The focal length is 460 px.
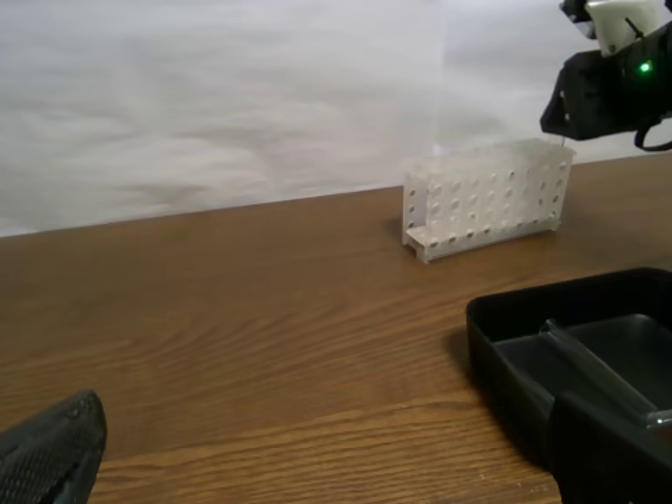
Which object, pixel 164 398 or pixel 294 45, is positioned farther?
pixel 294 45

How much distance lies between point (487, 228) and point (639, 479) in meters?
0.45

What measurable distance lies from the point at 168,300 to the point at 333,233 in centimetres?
20.9

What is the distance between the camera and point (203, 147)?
0.58 metres

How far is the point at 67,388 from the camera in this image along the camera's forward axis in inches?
13.72

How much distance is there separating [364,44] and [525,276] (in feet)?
1.11

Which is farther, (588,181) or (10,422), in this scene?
(588,181)

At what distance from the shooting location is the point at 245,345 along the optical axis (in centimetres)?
38.5

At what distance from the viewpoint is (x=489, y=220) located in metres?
0.49

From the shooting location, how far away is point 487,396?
325 millimetres

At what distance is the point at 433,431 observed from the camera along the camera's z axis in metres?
0.30

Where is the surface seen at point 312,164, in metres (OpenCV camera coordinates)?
(-0.032, -0.120, 0.625)

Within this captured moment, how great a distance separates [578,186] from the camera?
638 millimetres

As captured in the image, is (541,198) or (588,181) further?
(588,181)

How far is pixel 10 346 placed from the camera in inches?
15.49

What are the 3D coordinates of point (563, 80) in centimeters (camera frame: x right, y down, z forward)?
(19.1, -14.4, 38.5)

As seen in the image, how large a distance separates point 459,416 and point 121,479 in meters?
0.22

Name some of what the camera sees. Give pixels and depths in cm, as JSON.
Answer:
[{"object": "rack", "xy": [489, 200], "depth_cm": 48.4}, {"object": "tray", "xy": [500, 329], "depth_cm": 36.4}]
